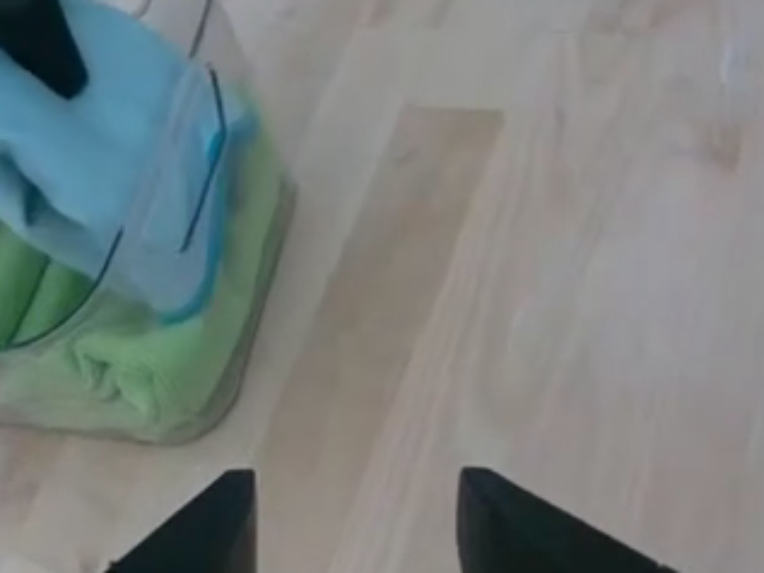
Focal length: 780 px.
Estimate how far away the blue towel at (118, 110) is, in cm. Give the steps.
Physical size ≈ 8.6 cm
Opposite edges: (46, 252), (158, 33)
Size in the image = √((158 − 46)² + (252 − 33)²) = 246 px
Distance from the camera = focal length × physical size ÷ size in the image = 780 × 8.6 ÷ 246 = 27.3 cm
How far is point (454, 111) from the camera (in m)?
0.349
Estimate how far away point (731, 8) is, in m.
0.315
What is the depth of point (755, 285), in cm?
26.3
